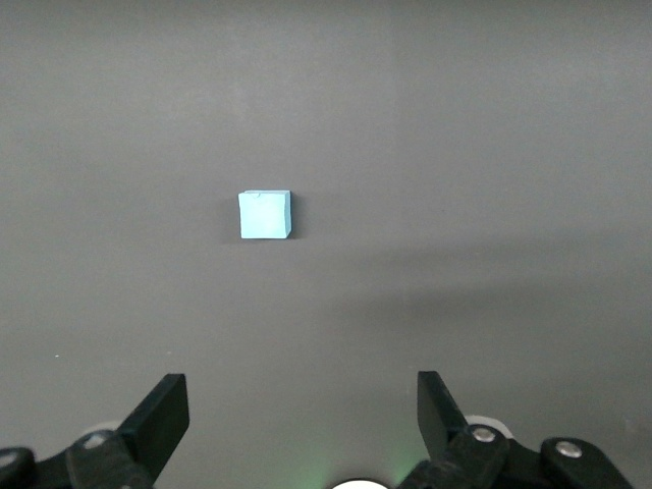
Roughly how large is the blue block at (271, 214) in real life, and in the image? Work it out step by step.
Actual size ~ 6.6 cm
Edge pixels: (240, 214), (290, 214)
Apparent size = 290 - 240 = 50 px
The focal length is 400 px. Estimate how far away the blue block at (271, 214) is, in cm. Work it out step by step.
Distance = focal length * actual size / apparent size = 400 * 6.6 / 50 = 52.8 cm
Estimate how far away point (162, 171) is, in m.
0.566
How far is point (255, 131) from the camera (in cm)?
55.1
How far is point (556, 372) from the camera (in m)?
0.627
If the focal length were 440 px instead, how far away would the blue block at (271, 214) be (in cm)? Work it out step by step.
Distance = focal length * actual size / apparent size = 440 * 6.6 / 50 = 58.1 cm
